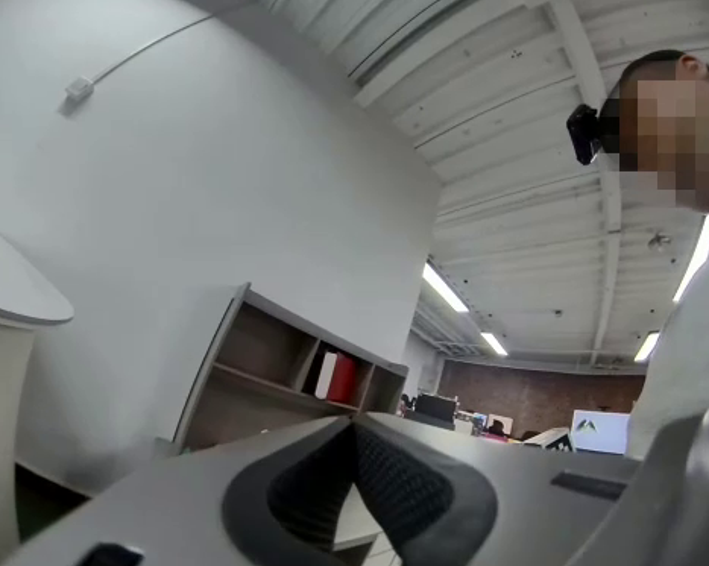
Of the two, point (354, 216) and point (482, 234), which one is farther back? point (482, 234)
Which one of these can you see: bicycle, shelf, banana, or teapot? Shelf
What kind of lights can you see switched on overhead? Long white strip lights
Which is closer to the camera if you compare point (337, 345) and point (383, 246)? point (337, 345)
Check whether the distance from the camera to the book seen at (339, 377) is below 200 centimetres. Reply YES or NO. YES
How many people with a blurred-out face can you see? Just one
Please tell me the depth of point (352, 196) as seen from the camera. Roughly is fine. Spell it out. one hundred fifteen centimetres
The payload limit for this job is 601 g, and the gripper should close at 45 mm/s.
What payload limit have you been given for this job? The payload limit is 601 g.
